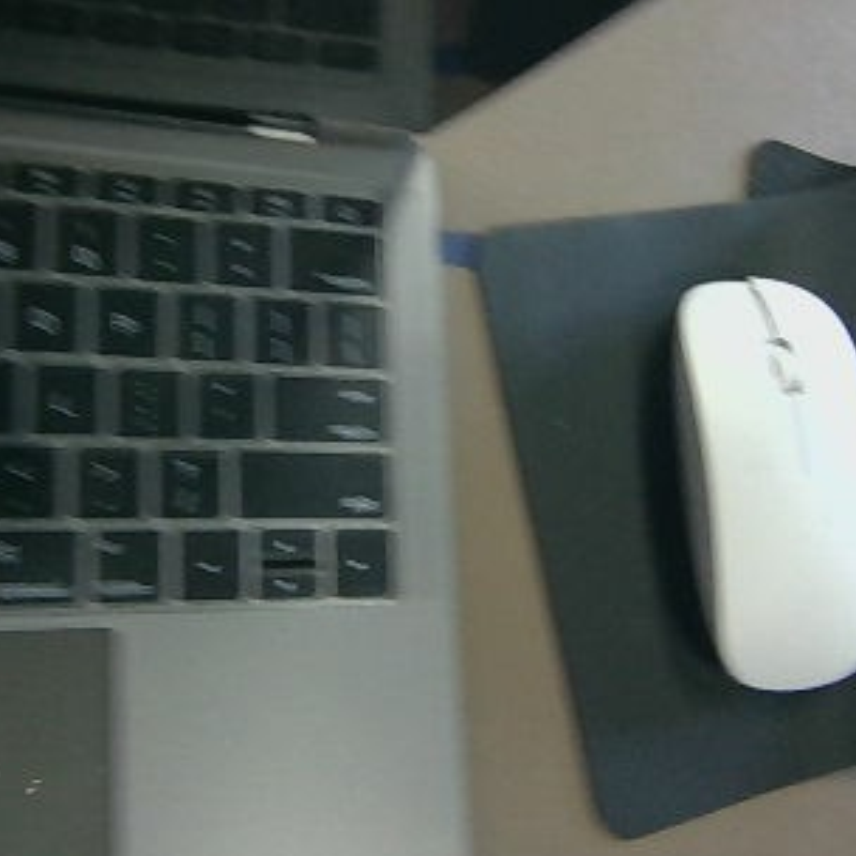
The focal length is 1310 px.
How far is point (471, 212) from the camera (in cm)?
36.1
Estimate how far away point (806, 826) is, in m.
0.36
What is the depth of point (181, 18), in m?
0.26
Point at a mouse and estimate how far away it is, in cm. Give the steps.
Pixel: (781, 440)
Opposite edges: (767, 279), (805, 688)
Size in pixels = √((805 − 767)² + (688 − 279)²) = 411 px
Real size ≈ 11.3 cm
Depth = focal length × real size / size in pixels = 1310 × 11.3 / 411 = 36.0 cm
